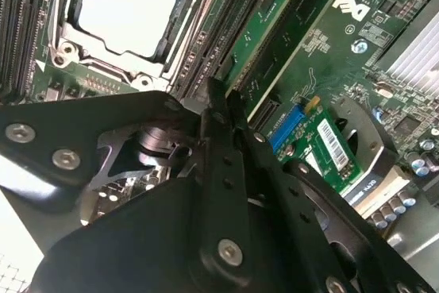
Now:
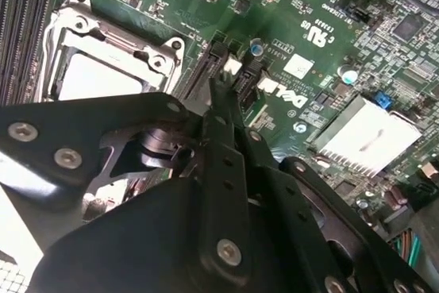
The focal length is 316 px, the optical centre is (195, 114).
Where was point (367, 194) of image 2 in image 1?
[433, 132]
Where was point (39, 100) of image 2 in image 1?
[54, 30]
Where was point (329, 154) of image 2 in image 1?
[394, 78]
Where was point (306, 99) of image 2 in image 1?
[367, 9]
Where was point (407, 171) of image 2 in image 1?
out of view
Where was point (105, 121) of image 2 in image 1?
on the gripper
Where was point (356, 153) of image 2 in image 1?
[427, 74]
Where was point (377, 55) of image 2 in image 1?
out of view
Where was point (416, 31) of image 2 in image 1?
out of view
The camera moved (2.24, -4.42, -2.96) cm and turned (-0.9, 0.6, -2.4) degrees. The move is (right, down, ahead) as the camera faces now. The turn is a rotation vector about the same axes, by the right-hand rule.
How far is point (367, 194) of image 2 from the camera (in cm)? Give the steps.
Match in image 1: (433, 132)
Lens distortion: small
With the camera's turn undone = (433, 132) rotated by (0.9, -0.6, 2.4) degrees = (427, 137)
Disparity in x = 427 − 367 = 60 px
Pixels from centre = 427 − 195 = 232 px
Depth = (focal length × move right − pixels from centre × move ahead) ÷ disparity = (316 × 2.24 − 232 × (-2.96)) ÷ 60 = (707.84 − (-686.72)) ÷ 60 = 1394.56 ÷ 60 = 23.2 cm
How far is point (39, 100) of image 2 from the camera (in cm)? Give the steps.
Match in image 1: (54, 30)
Lens distortion: small
With the camera's turn undone = (54, 30) rotated by (0.9, -0.6, 2.4) degrees = (53, 18)
Disparity in y = 18 − 100 = -82 px
Pixels from centre = 18 − 114 = -96 px
Depth = (focal length × move down − pixels from centre × move ahead) ÷ disparity = (316 × (-4.42) − (-96) × (-2.96)) ÷ (-82) = (-1396.72 − 284.16) ÷ (-82) = -1680.88 ÷ (-82) = 20.5 cm
